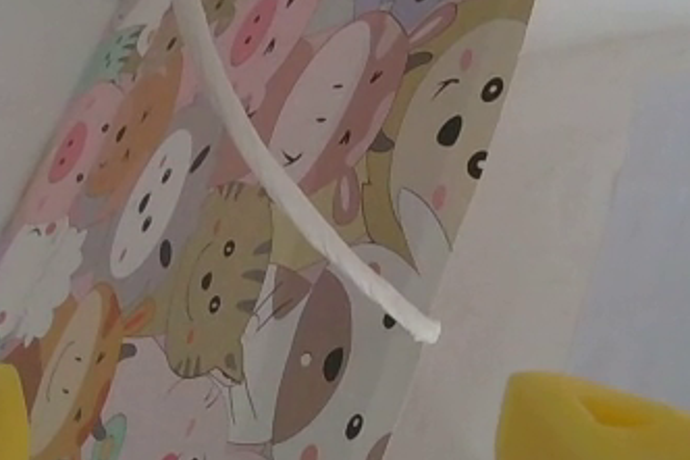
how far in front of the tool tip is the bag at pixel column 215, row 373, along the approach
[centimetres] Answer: 7.3 centimetres
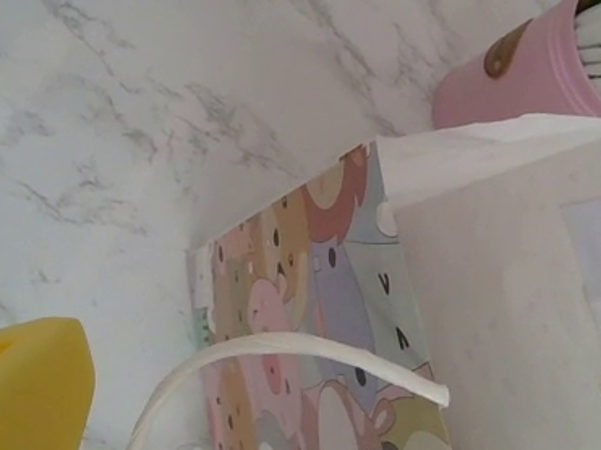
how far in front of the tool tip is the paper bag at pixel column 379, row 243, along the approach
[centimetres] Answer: 7.3 centimetres
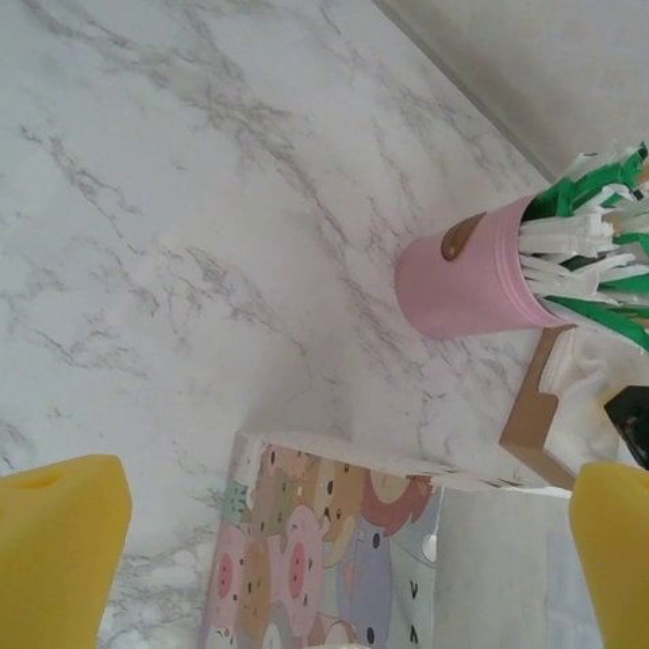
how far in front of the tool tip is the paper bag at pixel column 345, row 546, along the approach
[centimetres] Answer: 9.1 centimetres
